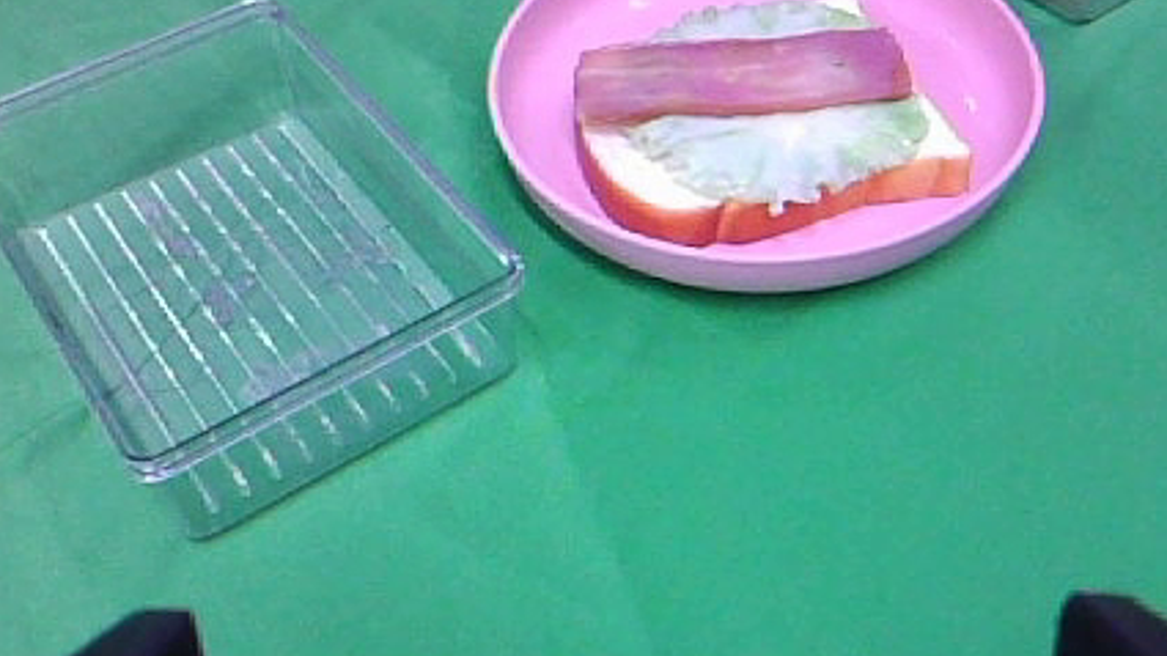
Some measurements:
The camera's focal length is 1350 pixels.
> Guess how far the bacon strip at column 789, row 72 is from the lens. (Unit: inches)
20.2 inches
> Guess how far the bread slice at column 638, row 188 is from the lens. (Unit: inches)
19.2 inches
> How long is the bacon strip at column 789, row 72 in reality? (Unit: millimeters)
126 millimeters
